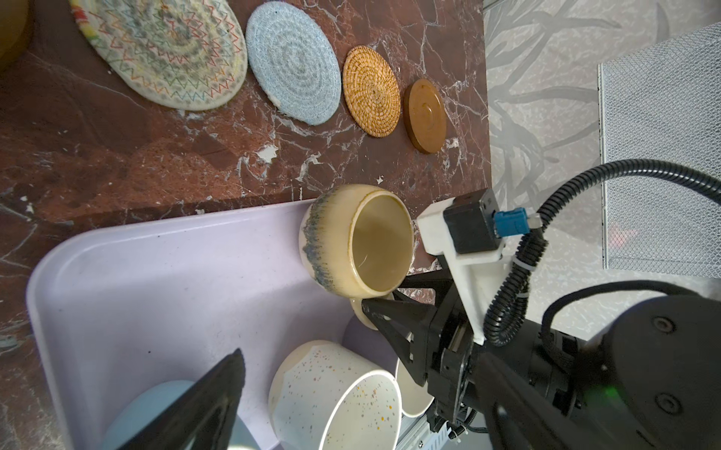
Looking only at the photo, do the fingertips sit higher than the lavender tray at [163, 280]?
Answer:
No.
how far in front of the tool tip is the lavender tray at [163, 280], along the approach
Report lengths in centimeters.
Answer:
Roughly 9.0 cm.
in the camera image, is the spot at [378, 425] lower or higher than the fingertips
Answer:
The spot at [378, 425] is lower in the camera image.
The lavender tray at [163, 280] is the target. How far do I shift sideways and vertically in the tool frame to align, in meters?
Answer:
Shift 0.142 m left and 0.031 m down.
